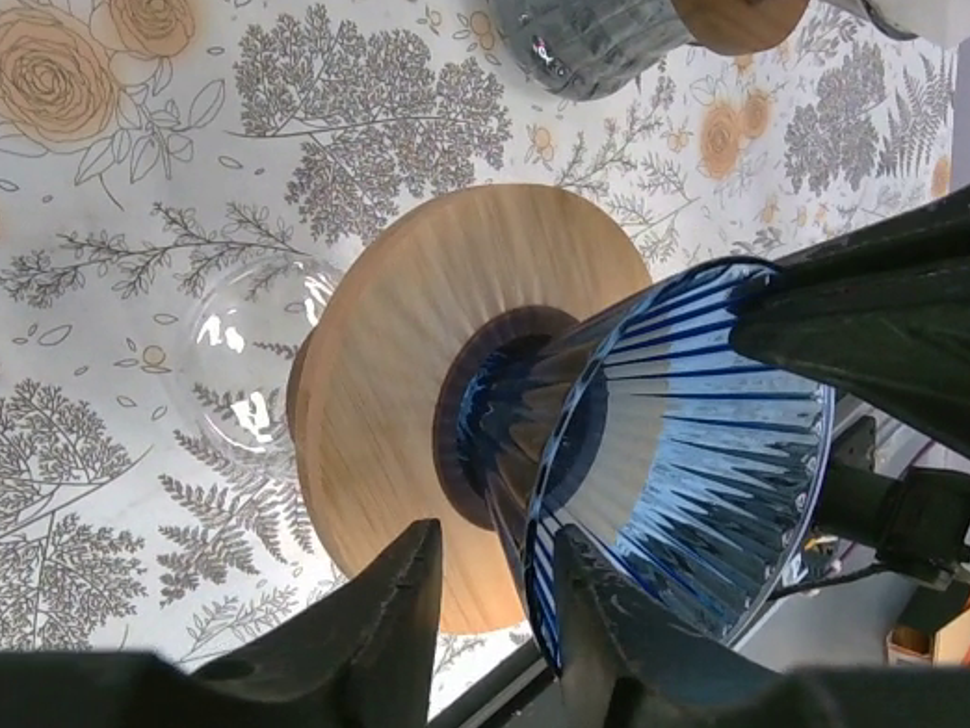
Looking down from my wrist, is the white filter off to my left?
No.
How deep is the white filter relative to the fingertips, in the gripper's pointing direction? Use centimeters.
Roughly 15.9 centimetres.
